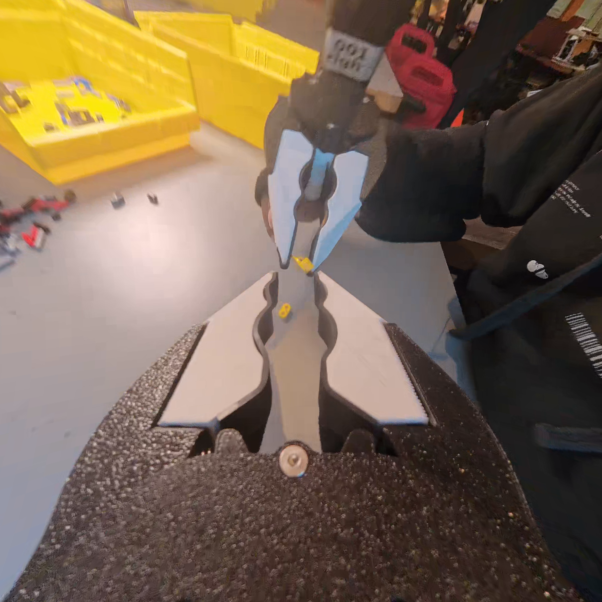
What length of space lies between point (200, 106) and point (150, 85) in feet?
0.268

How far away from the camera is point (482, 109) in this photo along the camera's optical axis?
8.967ft

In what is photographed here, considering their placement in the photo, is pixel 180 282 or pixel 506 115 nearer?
pixel 180 282

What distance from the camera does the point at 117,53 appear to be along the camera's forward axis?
365 mm

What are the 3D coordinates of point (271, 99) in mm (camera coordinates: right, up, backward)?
(-42, 283, -355)

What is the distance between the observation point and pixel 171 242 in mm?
269

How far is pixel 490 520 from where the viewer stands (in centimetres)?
4.7

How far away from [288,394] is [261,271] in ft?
0.426

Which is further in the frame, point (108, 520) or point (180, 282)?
point (180, 282)

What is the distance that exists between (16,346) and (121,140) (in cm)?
24.6

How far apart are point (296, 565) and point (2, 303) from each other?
0.286 m

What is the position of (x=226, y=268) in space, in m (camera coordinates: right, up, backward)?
(-0.077, 0.034, -0.263)

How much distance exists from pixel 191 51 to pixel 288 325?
434 millimetres

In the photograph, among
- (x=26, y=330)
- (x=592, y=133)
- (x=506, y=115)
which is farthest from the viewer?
(x=506, y=115)

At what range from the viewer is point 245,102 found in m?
0.377

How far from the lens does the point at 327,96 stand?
193mm

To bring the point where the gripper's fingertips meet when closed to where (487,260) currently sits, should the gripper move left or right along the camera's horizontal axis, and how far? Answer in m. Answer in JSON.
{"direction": "right", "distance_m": 0.209}

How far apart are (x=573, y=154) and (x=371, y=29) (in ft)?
0.772

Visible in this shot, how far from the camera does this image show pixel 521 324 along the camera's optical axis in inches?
7.97

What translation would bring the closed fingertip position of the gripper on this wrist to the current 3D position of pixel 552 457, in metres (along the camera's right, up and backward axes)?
(0.155, -0.111, -0.003)

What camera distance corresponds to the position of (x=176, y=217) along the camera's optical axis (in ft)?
0.961

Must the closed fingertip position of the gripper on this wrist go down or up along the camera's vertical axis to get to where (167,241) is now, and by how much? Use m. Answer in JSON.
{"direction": "up", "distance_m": 0.048}

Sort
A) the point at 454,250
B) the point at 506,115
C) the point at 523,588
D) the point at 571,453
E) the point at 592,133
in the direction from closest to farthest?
the point at 523,588 → the point at 571,453 → the point at 592,133 → the point at 506,115 → the point at 454,250

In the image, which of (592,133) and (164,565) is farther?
(592,133)

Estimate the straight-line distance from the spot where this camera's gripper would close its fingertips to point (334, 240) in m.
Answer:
0.042

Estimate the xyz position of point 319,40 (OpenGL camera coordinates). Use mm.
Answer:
(58, 814, -790)

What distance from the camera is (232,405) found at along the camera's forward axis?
2.62 inches
